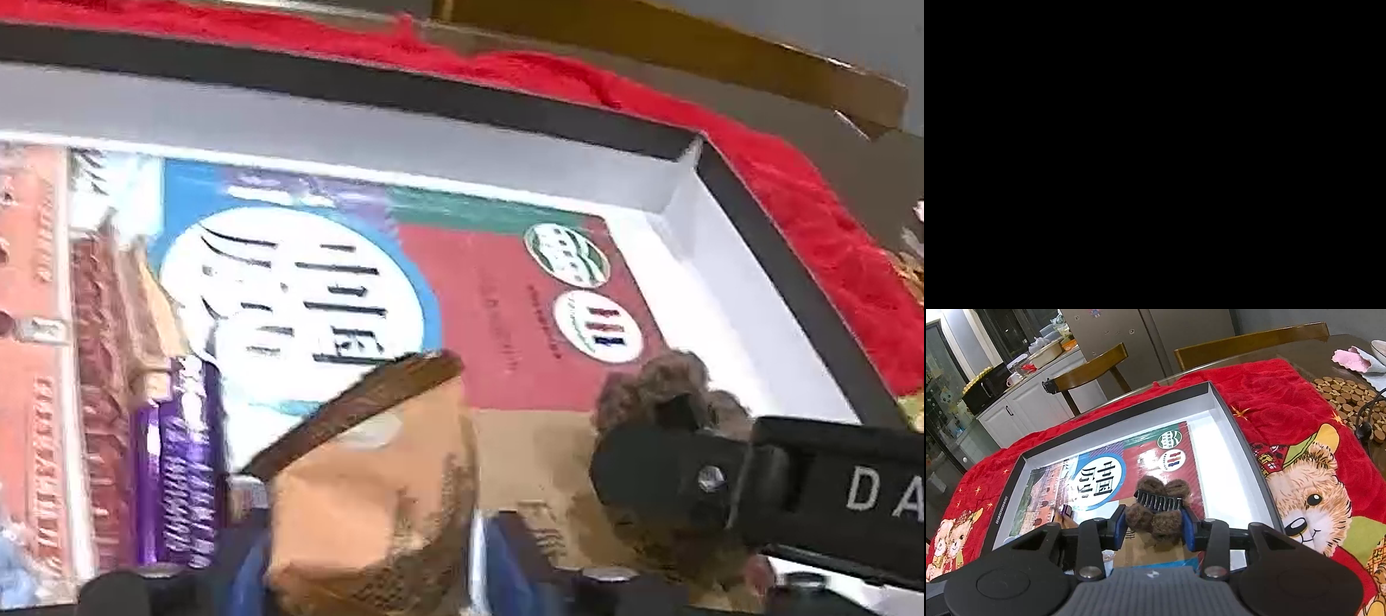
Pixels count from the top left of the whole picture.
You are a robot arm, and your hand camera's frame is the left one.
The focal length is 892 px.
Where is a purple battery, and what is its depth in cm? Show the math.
Pixel: (178, 464)
Edges: (135, 463), (224, 460)
Apparent span = √((224 - 135)² + (463 - 460)²) = 89 px
Physical span ≈ 2.0 cm
Depth = focal length · physical span / apparent span = 892 · 2.0 / 89 = 20.0 cm
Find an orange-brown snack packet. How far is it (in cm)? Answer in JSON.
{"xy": [372, 504], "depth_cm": 14.1}
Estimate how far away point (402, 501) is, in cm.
14.1
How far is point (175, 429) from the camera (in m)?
0.19
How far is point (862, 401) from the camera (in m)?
0.25
